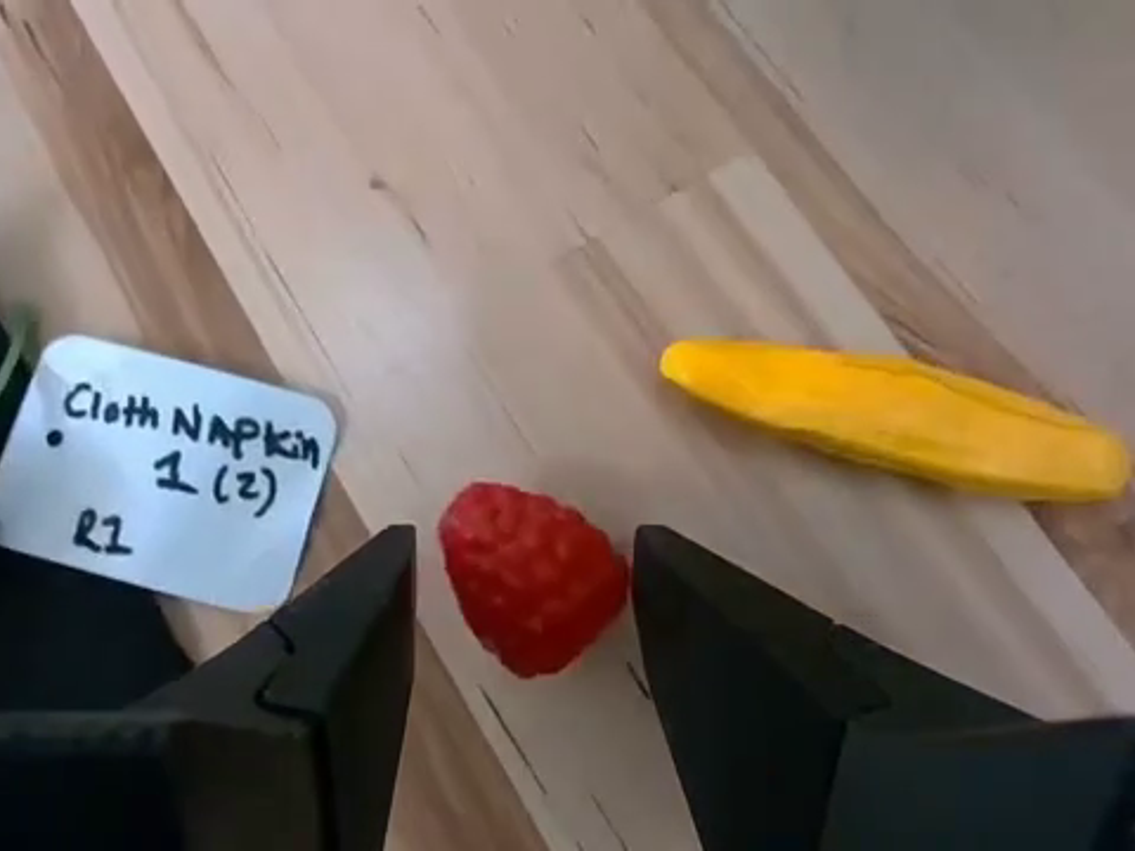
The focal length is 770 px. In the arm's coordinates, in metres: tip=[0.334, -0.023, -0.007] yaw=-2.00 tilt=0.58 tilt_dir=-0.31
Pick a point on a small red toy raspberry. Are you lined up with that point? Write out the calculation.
Small red toy raspberry: at (535, 573)
Spot straight below the gripper: (539, 565)
Gap right in the picture ≈ 0.000 m
Gap up in the picture ≈ -0.001 m
Picture right, in the arm's axes = (cos(yaw), sin(yaw)) = (cos(-2.00), sin(-2.00)) = (-0.416, -0.909)
Picture up, in the arm's axes = (-sin(yaw), cos(yaw)) = (0.909, -0.416)
Move = gap right · picture right + gap up · picture up = 0.000 · (-0.416, -0.909) + (-0.001) · (0.909, -0.416) = (-0.001, 0.000) m
Target = tip + move = (0.334, -0.023) + (-0.001, 0.000) = (0.333, -0.023) m
Length of the move = √((-0.001)² + 0.000²) = 0.001 m
Lined up (within 0.02 m)? 0.001 < 0.02, so yes
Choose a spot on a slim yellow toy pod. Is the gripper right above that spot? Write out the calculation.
Slim yellow toy pod: at (897, 417)
Spot straight below the gripper: (539, 565)
Gap right in the picture ≈ 0.050 m
Gap up in the picture ≈ 0.020 m
Picture right, in the arm's axes = (cos(yaw), sin(yaw)) = (cos(-2.00), sin(-2.00)) = (-0.416, -0.909)
Picture up, in the arm's axes = (-sin(yaw), cos(yaw)) = (0.909, -0.416)
Move = gap right · picture right + gap up · picture up = 0.050 · (-0.416, -0.909) + 0.020 · (0.909, -0.416) = (-0.003, -0.054) m
Target = tip + move = (0.334, -0.023) + (-0.003, -0.054) = (0.331, -0.077) m
Length of the move = √((-0.003)² + (-0.054)²) = 0.054 m
Lined up (within 0.02 m)? 0.054 ≥ 0.02, so no
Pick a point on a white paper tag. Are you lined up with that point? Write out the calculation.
White paper tag: at (169, 469)
Spot straight below the gripper: (539, 565)
Gap right in the picture ≈ -0.058 m
Gap up in the picture ≈ 0.015 m
Picture right, in the arm's axes = (cos(yaw), sin(yaw)) = (cos(-2.00), sin(-2.00)) = (-0.416, -0.909)
Picture up, in the arm's axes = (-sin(yaw), cos(yaw)) = (0.909, -0.416)
Move = gap right · picture right + gap up · picture up = -0.058 · (-0.416, -0.909) + 0.015 · (0.909, -0.416) = (0.038, 0.046) m
Target = tip + move = (0.334, -0.023) + (0.038, 0.046) = (0.372, 0.023) m
Length of the move = √(0.038² + 0.046²) = 0.060 m
Lined up (within 0.02 m)? 0.060 ≥ 0.02, so no
